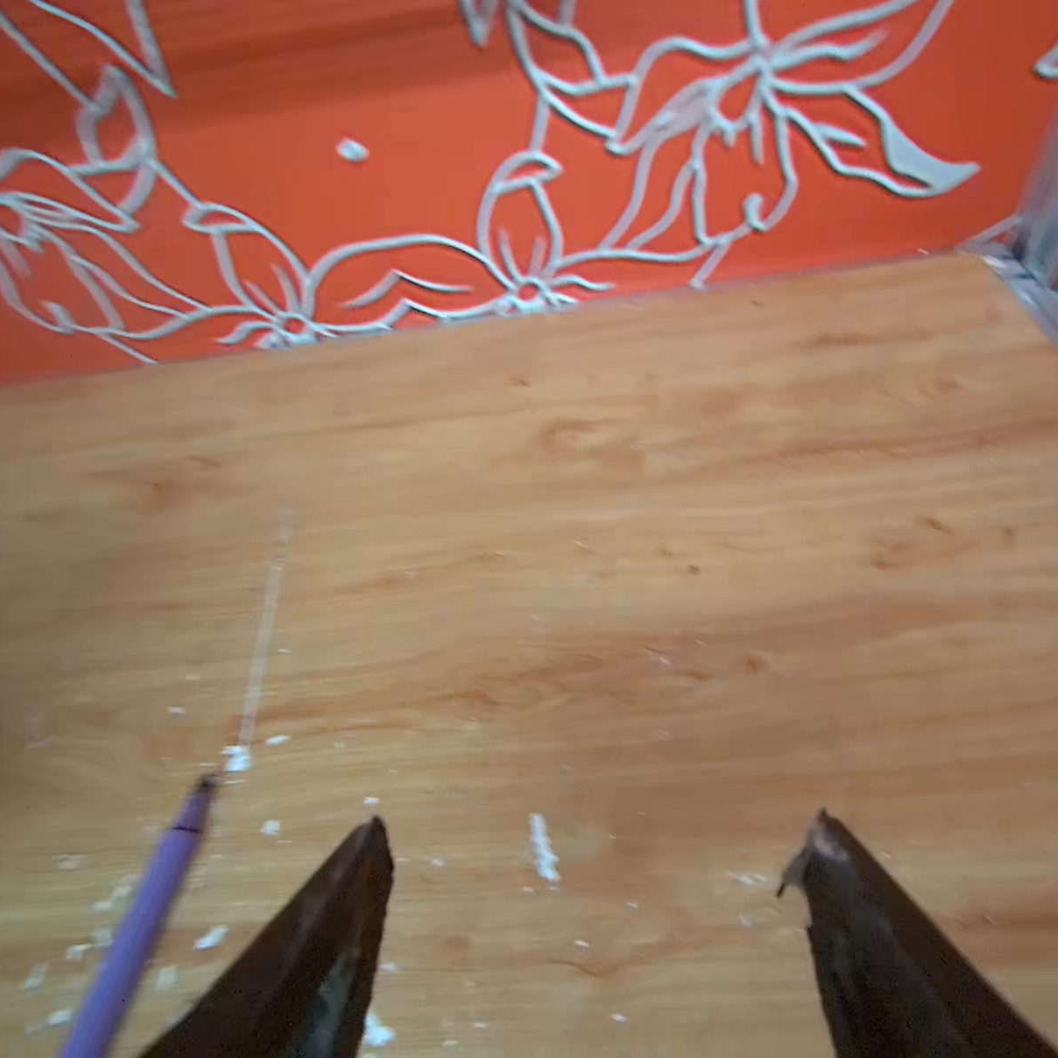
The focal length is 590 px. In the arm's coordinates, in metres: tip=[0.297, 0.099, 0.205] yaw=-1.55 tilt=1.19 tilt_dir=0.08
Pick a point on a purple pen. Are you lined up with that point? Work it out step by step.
Purple pen: at (137, 938)
Where the gripper would land if lowered straight down: (666, 978)
Gap right in the picture ≈ -0.232 m
Gap up in the picture ≈ 0.018 m
Picture right, in the arm's axes = (cos(yaw), sin(yaw)) = (cos(-1.55), sin(-1.55)) = (0.021, -1.000)
Picture up, in the arm's axes = (-sin(yaw), cos(yaw)) = (1.000, 0.021)
Move = gap right · picture right + gap up · picture up = -0.232 · (0.021, -1.000) + 0.018 · (1.000, 0.021) = (0.013, 0.232) m
New position = tip + move = (0.297, 0.099) + (0.013, 0.232) = (0.310, 0.331) m
Distance to move = √(0.013² + 0.232²) = 0.232 m
Lined up (within 0.02 m)? 0.232 ≥ 0.02, so no
